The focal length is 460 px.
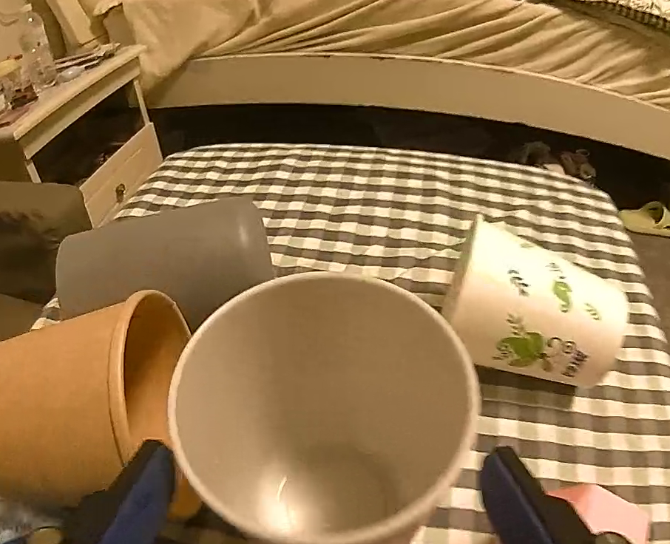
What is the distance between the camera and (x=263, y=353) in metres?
0.13

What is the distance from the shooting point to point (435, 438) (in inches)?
4.35

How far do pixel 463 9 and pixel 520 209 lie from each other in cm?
82.1

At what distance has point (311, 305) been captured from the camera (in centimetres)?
12.4

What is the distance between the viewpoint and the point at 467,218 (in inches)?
12.06

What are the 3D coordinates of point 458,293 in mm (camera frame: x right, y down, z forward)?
(50, 8, 180)

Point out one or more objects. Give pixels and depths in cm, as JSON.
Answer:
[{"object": "brown paper cup", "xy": [49, 398], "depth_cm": 12.6}, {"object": "checkered table", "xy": [382, 198], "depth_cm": 32.2}, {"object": "white printed cup", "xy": [545, 316], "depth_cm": 17.4}, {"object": "dark grey cup", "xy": [168, 264], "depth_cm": 19.3}, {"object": "grey-white cup", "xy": [323, 420], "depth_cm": 15.0}]

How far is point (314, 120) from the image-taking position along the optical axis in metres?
1.41

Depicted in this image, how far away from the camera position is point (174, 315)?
184 millimetres

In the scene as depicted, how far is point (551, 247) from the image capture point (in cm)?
28.2

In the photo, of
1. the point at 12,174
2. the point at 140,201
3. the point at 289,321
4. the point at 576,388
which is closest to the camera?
the point at 289,321

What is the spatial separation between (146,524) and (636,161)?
1.62 m

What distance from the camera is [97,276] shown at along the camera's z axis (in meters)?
0.18

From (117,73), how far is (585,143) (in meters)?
1.30

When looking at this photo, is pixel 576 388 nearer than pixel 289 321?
No

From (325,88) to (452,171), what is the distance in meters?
0.83

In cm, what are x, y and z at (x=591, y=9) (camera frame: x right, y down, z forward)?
(58.3, -62.5, 80.3)

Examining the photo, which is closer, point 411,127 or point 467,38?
point 467,38
